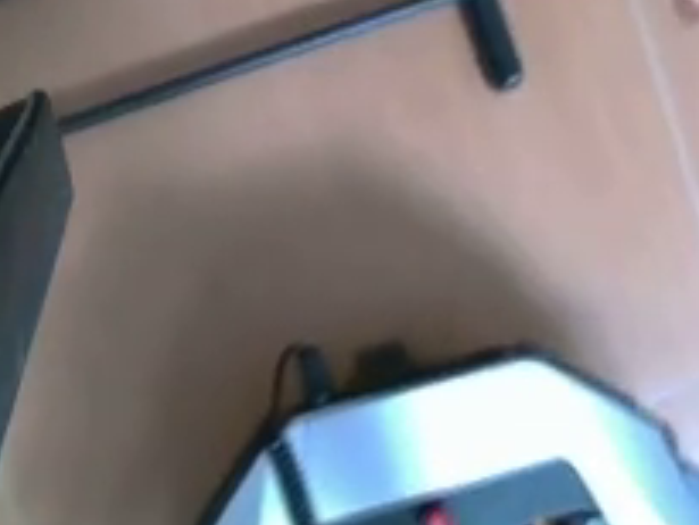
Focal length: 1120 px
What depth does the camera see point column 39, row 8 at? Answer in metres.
About 1.213 metres.

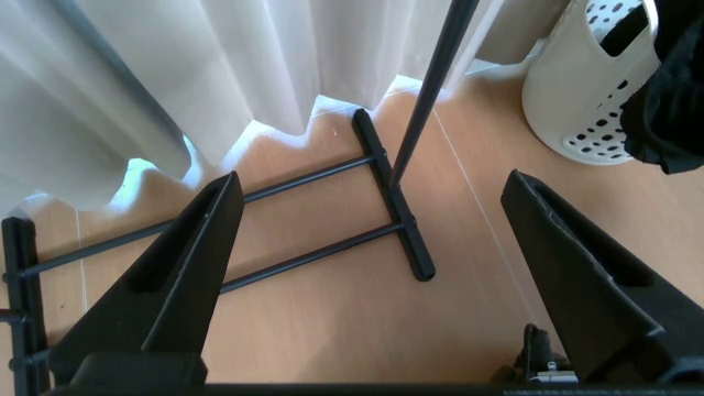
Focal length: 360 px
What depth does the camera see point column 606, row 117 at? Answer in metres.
About 0.659 metres.

